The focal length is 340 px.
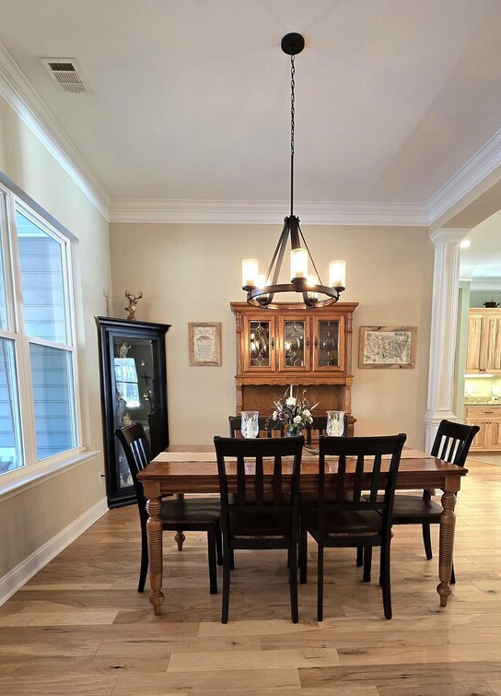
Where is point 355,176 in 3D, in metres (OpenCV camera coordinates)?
(0.96, -1.58, 3.06)

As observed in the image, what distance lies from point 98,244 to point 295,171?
6.58 ft

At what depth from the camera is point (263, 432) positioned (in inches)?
101

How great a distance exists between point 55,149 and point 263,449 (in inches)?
102

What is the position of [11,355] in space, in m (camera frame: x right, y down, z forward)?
(-1.53, 0.04, 2.23)

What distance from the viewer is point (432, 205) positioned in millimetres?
3554

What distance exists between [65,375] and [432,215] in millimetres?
3959

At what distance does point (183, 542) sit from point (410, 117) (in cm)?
346

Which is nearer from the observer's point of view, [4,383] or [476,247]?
[4,383]

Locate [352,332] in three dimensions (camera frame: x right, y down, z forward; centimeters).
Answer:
(110, -18, 367)

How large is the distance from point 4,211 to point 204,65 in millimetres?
1508

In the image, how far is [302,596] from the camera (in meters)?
2.05

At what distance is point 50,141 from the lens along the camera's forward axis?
2411 mm

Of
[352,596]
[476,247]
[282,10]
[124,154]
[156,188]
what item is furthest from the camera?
[476,247]

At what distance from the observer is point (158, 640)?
1753 millimetres

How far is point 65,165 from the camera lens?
2.66 meters

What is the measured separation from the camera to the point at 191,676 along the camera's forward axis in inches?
61.1

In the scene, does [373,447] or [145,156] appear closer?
[373,447]

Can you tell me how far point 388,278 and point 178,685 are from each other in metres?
3.65

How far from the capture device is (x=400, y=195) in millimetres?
3436

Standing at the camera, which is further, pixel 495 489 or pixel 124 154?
pixel 495 489

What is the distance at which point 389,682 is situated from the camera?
1.51 meters

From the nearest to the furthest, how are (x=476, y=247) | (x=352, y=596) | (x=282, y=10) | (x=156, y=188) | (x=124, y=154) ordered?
(x=282, y=10)
(x=352, y=596)
(x=124, y=154)
(x=156, y=188)
(x=476, y=247)
